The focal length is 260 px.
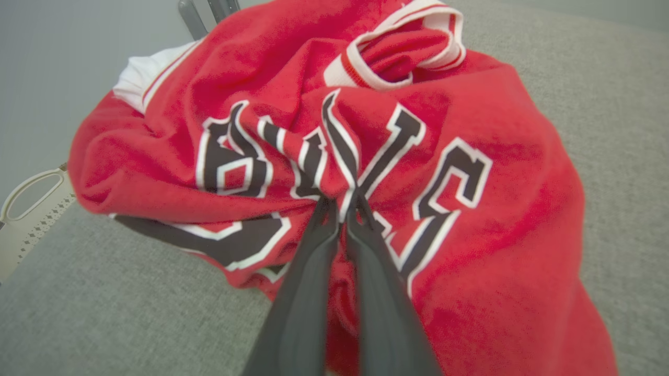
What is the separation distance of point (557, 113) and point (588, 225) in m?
0.079

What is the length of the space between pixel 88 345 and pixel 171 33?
2.237 feet

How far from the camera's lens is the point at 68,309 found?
0.120m

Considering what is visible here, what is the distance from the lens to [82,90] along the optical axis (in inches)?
17.89

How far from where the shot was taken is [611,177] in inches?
4.83

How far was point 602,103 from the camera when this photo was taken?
0.511ft

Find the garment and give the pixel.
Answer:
[470, 234]

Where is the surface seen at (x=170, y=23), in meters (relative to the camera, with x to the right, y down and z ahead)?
(-0.375, -0.361, 0.570)

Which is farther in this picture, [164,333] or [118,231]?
[118,231]

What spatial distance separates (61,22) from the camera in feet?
1.349

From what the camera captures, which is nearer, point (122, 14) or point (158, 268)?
point (158, 268)

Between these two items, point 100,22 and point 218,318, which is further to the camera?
point 100,22

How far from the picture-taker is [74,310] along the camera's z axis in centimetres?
11.8

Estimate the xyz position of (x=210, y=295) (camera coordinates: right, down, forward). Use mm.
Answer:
(-56, 52, 114)

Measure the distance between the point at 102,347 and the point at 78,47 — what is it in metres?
0.589

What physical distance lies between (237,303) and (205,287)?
0.061ft

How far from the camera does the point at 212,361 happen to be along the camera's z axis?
9.8 cm

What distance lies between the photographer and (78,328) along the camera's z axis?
4.47 inches
